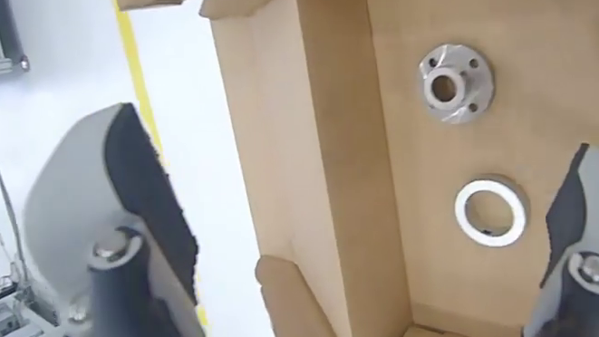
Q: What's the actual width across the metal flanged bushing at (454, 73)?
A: 4.7 centimetres
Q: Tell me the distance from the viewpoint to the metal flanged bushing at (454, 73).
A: 28.2 centimetres
